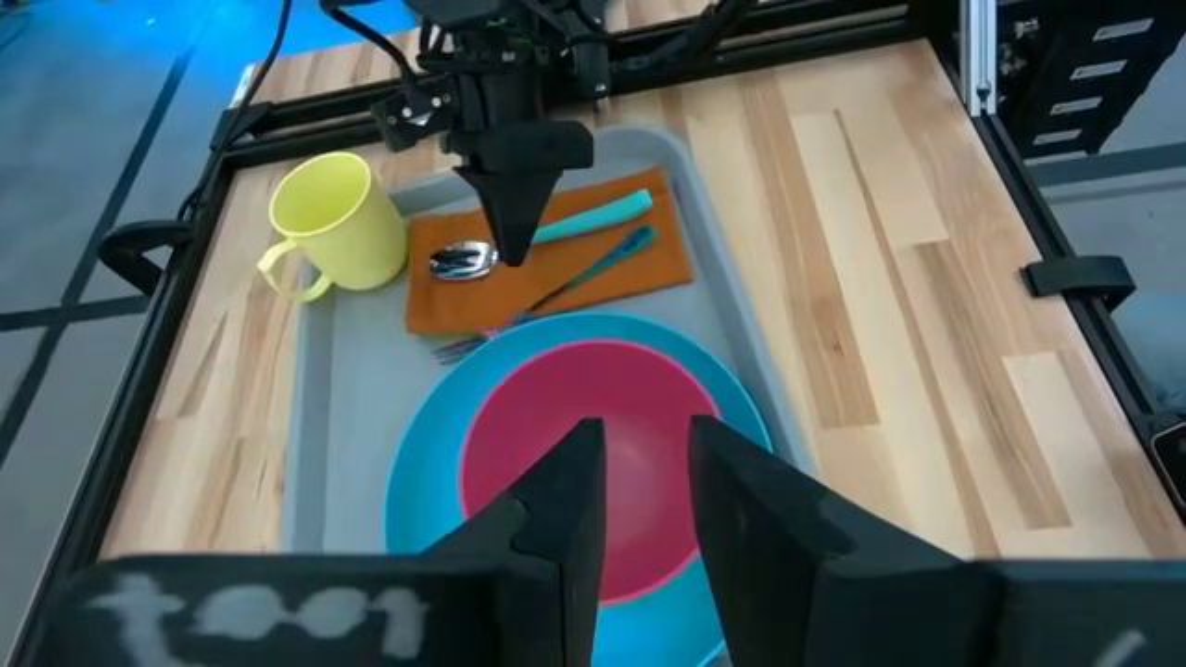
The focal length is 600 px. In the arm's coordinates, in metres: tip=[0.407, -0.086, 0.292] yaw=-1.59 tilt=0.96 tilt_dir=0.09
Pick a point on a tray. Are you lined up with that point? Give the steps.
Tray: at (367, 371)
Spot straight below the gripper: (698, 647)
Offset right in the image ≈ -0.247 m
Offset up in the image ≈ 0.209 m
Image right, in the arm's axes = (cos(yaw), sin(yaw)) = (cos(-1.59), sin(-1.59)) = (-0.019, -1.000)
Image up, in the arm's axes = (-sin(yaw), cos(yaw)) = (1.000, -0.019)
Move = offset right × image right + offset up × image up = -0.247 × (-0.019, -1.000) + 0.209 × (1.000, -0.019) = (0.214, 0.243) m
New position = tip + move = (0.407, -0.086) + (0.214, 0.243) = (0.621, 0.157) m
Length of the move = √(0.214² + 0.243²) = 0.324 m
Lined up (within 0.02 m)? 0.324 ≥ 0.02, so no
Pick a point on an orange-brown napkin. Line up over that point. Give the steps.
Orange-brown napkin: at (467, 306)
Spot straight below the gripper: (698, 647)
Offset right in the image ≈ -0.162 m
Offset up in the image ≈ 0.254 m
Image right, in the arm's axes = (cos(yaw), sin(yaw)) = (cos(-1.59), sin(-1.59)) = (-0.019, -1.000)
Image up, in the arm's axes = (-sin(yaw), cos(yaw)) = (1.000, -0.019)
Move = offset right × image right + offset up × image up = -0.162 × (-0.019, -1.000) + 0.254 × (1.000, -0.019) = (0.257, 0.157) m
New position = tip + move = (0.407, -0.086) + (0.257, 0.157) = (0.664, 0.071) m
Length of the move = √(0.257² + 0.157²) = 0.301 m
Lined up already (within 0.02 m)? 0.301 ≥ 0.02, so no
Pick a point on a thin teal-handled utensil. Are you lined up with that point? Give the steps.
Thin teal-handled utensil: at (640, 239)
Spot straight below the gripper: (698, 647)
Offset right in the image ≈ -0.018 m
Offset up in the image ≈ 0.303 m
Image right, in the arm's axes = (cos(yaw), sin(yaw)) = (cos(-1.59), sin(-1.59)) = (-0.019, -1.000)
Image up, in the arm's axes = (-sin(yaw), cos(yaw)) = (1.000, -0.019)
Move = offset right × image right + offset up × image up = -0.018 × (-0.019, -1.000) + 0.303 × (1.000, -0.019) = (0.303, 0.012) m
New position = tip + move = (0.407, -0.086) + (0.303, 0.012) = (0.710, -0.074) m
Length of the move = √(0.303² + 0.012²) = 0.303 m
Lined up (within 0.02 m)? 0.303 ≥ 0.02, so no
